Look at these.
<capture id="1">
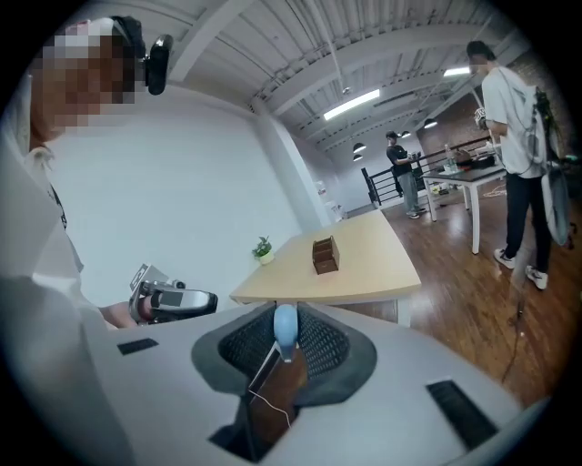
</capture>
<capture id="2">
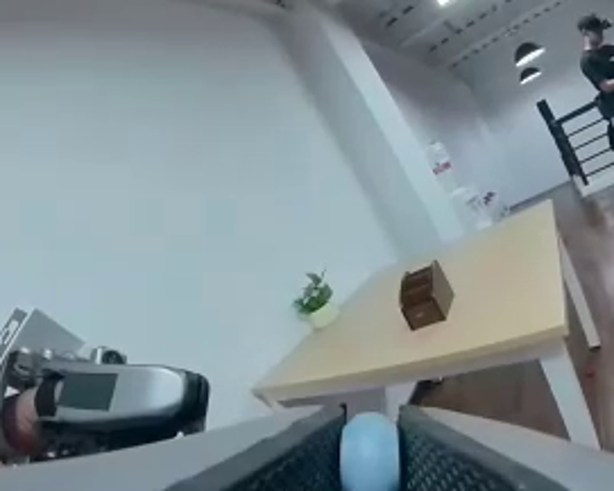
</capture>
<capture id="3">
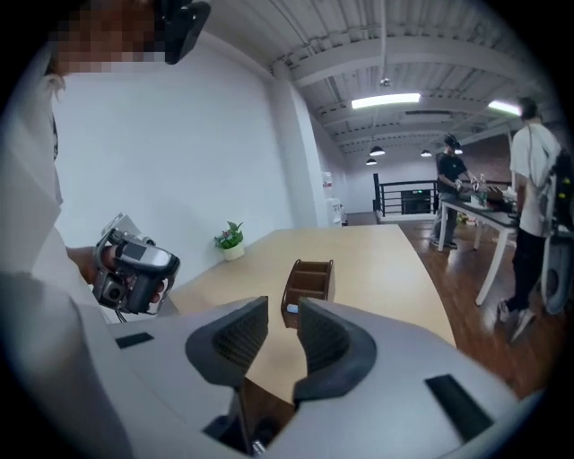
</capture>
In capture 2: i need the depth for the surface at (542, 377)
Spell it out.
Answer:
one hundred thirty centimetres
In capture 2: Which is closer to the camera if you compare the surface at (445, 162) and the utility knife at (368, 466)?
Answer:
the utility knife at (368, 466)
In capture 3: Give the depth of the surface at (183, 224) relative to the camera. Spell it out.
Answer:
sixty-two centimetres
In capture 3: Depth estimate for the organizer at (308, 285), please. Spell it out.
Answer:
thirty-two centimetres
